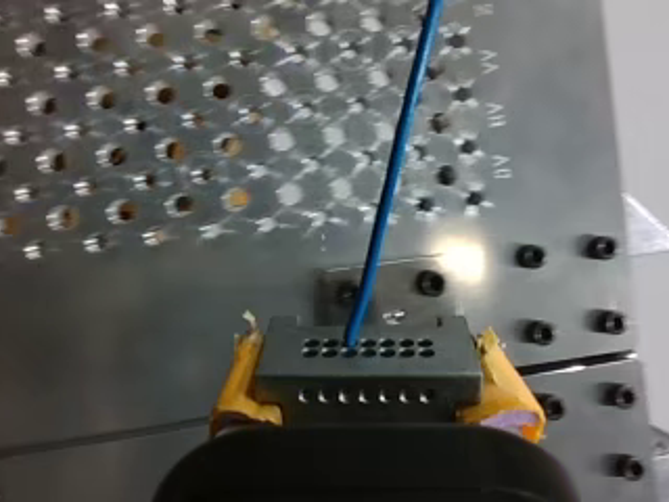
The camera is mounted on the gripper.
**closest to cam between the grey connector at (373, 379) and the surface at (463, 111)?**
the grey connector at (373, 379)

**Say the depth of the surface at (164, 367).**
231 mm

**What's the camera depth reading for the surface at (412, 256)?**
240 mm

